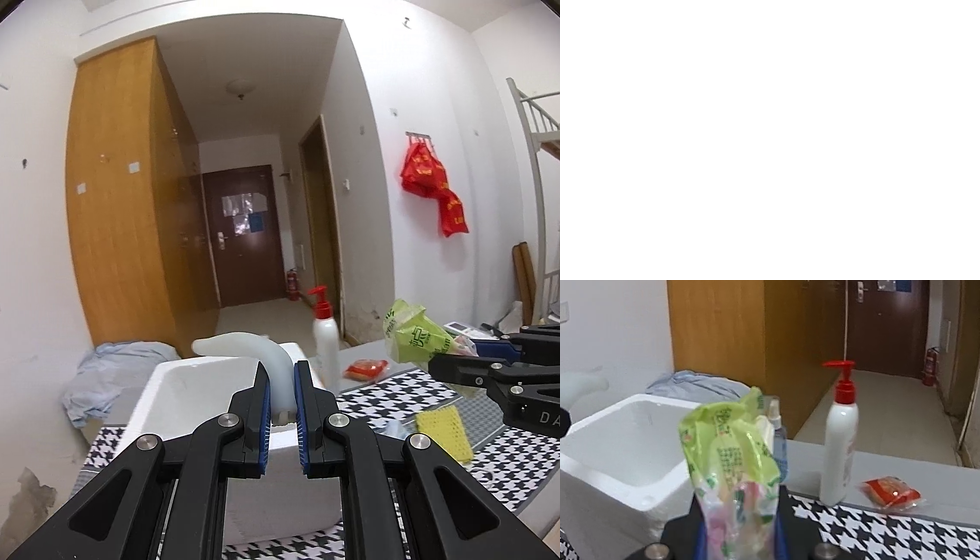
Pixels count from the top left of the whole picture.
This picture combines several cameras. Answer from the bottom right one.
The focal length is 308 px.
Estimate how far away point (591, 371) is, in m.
1.286
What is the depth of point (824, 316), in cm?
255.4
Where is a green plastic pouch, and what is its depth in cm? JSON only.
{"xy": [732, 469], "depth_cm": 11.2}
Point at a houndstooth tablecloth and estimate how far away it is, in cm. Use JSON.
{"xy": [915, 549], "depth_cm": 31.3}
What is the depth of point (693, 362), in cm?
174.3
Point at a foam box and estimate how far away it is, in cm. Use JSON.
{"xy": [620, 454], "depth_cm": 36.2}
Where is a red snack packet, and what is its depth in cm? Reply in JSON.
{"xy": [890, 492], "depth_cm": 39.3}
